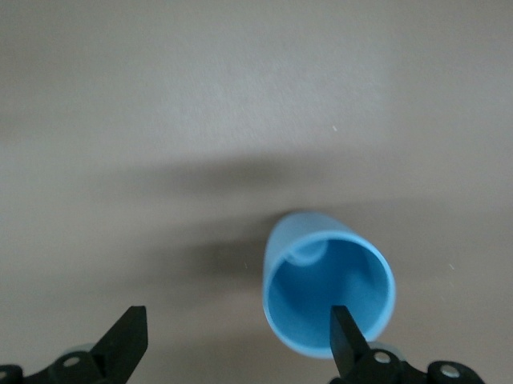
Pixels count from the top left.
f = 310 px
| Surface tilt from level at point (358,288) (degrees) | 83 |
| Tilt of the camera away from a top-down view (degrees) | 12 |
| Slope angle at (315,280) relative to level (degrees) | 78 |
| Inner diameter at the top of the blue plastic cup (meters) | 0.077 |
